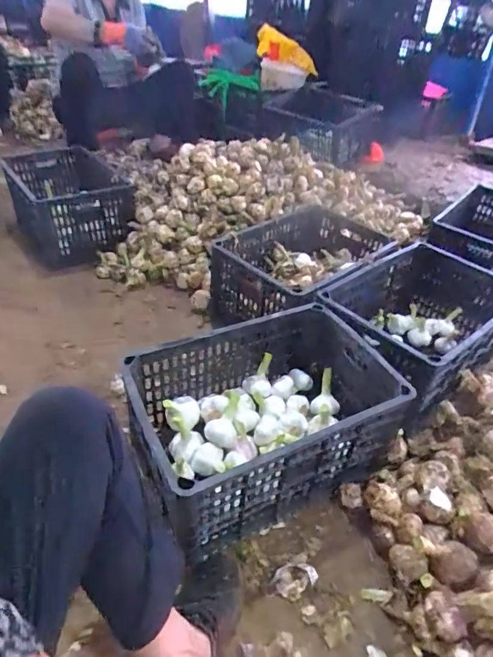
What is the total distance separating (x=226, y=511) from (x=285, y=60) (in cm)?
241.8

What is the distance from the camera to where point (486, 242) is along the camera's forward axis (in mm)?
1325

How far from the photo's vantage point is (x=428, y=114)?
252.7 centimetres

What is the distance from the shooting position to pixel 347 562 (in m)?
0.729

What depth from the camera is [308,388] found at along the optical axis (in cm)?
96.5

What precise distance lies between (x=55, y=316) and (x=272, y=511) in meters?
0.760

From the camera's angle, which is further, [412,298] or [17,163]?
[17,163]

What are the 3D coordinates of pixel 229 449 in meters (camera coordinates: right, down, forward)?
(-0.031, 0.226, 0.821)

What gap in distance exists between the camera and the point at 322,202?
4.952 ft

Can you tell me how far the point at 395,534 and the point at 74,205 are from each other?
1.156m

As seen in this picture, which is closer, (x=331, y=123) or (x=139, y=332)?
(x=139, y=332)

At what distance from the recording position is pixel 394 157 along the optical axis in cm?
254.9

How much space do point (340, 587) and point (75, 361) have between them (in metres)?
0.734

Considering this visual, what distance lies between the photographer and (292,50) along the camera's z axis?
2391mm

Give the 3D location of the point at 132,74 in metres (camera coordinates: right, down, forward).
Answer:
(-0.466, -1.038, 1.801)

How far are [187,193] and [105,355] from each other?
587mm

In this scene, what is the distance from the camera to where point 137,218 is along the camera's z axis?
1.342m

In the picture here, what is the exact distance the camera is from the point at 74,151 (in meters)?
1.562

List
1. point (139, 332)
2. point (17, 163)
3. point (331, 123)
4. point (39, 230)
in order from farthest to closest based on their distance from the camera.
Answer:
1. point (331, 123)
2. point (17, 163)
3. point (39, 230)
4. point (139, 332)

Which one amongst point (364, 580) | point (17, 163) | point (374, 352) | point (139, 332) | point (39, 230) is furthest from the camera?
point (17, 163)

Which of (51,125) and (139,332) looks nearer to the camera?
(139,332)

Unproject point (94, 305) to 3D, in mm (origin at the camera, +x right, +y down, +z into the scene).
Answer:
(-420, -62, 1213)

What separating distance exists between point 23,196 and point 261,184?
2.367ft
